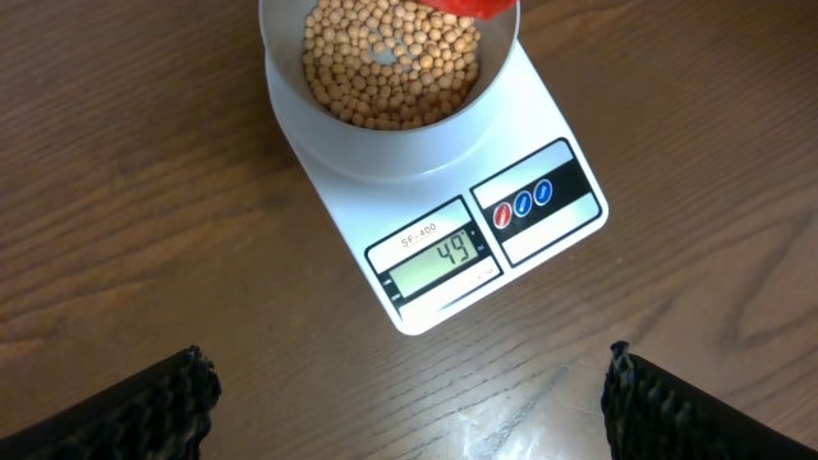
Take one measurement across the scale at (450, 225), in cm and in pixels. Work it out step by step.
Physical size: about 15.1 cm
Opposite edges: (324, 205), (542, 83)
Size in the image = sqrt((542 - 324)^2 + (205 - 83)^2) = 250 px
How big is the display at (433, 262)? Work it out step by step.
Physical size: about 5.1 cm
Opposite edges: (396, 284), (471, 241)
Size in the image = sqrt((471 - 396)^2 + (284 - 241)^2) = 86 px
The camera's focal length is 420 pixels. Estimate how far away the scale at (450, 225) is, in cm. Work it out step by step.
Depth = focal length * physical size / size in the image = 420 * 15.1 / 250 = 25.4 cm
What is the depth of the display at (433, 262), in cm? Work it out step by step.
Depth = focal length * physical size / size in the image = 420 * 5.1 / 86 = 24.9 cm
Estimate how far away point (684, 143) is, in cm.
27.7
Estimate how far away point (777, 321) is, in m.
0.273
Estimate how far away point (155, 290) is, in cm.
26.1
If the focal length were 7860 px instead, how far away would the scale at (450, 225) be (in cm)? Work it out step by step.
Depth = focal length * physical size / size in the image = 7860 * 15.1 / 250 = 474.7 cm
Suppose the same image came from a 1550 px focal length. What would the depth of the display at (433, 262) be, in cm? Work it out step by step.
Depth = focal length * physical size / size in the image = 1550 * 5.1 / 86 = 91.9 cm
